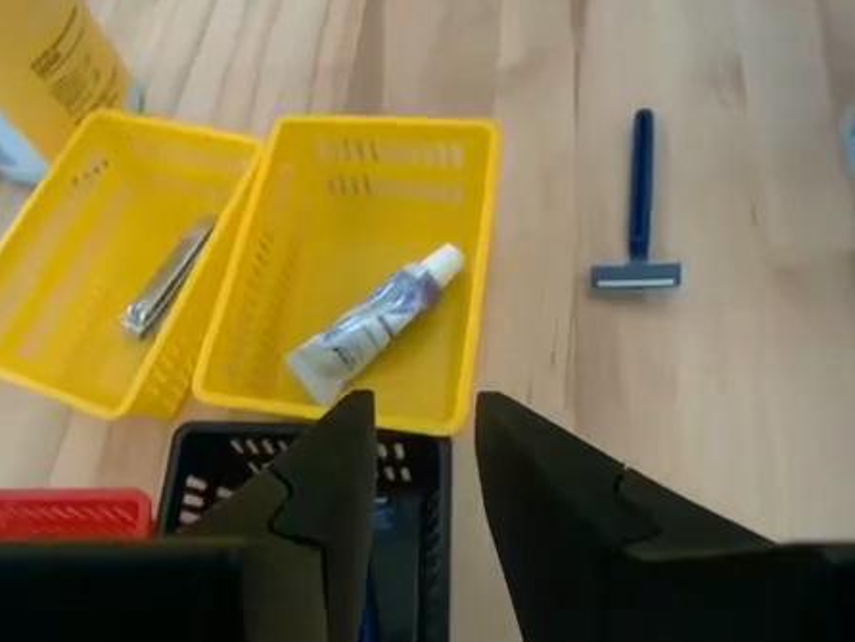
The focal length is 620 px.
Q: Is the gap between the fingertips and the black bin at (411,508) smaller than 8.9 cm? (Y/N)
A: N
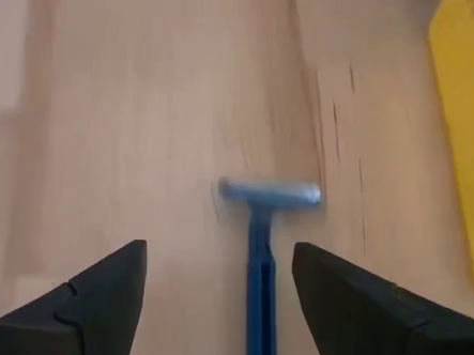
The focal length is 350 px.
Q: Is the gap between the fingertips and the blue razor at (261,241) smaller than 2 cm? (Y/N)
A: N
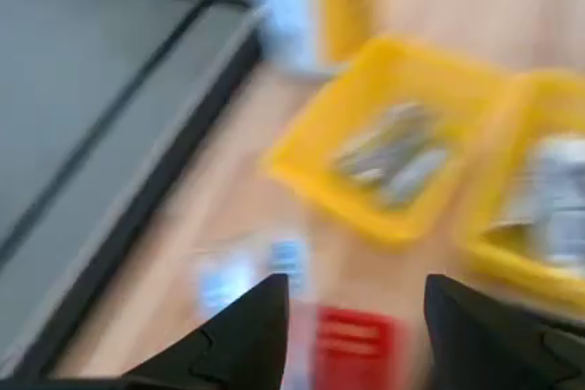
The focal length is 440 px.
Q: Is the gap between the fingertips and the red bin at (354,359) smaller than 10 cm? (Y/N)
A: N
